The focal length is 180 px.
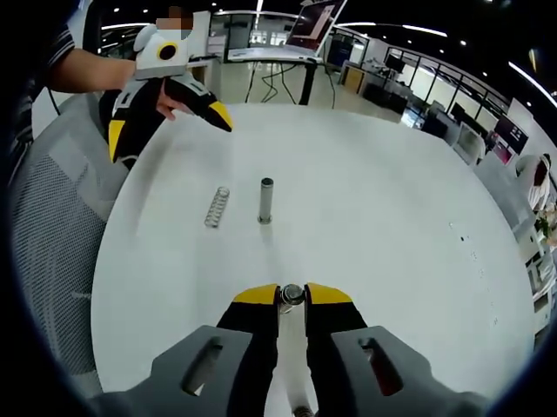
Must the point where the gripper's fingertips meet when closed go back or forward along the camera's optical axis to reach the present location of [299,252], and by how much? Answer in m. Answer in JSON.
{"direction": "forward", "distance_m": 0.062}

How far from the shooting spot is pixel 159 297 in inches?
5.09

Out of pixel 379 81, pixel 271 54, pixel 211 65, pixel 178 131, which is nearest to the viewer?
pixel 178 131

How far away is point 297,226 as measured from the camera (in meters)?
0.209

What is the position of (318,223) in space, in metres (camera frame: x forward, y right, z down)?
(0.215, 0.037, 0.021)

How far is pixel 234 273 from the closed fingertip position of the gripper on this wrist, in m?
0.065

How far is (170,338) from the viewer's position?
0.349ft

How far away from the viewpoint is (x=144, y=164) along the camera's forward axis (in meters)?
0.244

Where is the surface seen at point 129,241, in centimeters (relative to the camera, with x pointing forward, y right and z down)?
(15.6, -18.6, 4.3)

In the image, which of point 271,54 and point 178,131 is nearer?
point 178,131

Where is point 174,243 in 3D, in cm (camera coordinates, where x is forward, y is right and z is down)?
(17.0, -12.0, 4.1)

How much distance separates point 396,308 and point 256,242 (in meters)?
0.172

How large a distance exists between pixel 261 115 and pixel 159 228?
0.346 m

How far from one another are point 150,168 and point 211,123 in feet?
0.436

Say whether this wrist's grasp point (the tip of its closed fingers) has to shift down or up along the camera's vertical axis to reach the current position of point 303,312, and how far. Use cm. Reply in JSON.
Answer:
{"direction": "down", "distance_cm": 3.5}

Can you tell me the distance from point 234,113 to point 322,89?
12.566 ft

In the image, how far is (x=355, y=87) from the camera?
3.819 metres

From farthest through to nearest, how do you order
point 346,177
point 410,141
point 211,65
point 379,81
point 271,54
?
point 379,81
point 211,65
point 410,141
point 271,54
point 346,177

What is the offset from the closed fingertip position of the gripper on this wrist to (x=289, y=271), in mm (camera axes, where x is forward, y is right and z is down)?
(47, -1, 2)

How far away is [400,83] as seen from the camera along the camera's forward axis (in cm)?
357.2

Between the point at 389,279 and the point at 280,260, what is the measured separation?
12.7 centimetres

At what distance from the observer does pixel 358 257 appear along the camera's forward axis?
191 millimetres

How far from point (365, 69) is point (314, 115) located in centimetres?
507.2

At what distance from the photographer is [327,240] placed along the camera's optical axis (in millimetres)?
201

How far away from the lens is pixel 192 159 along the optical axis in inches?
10.38

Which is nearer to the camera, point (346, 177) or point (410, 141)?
point (346, 177)
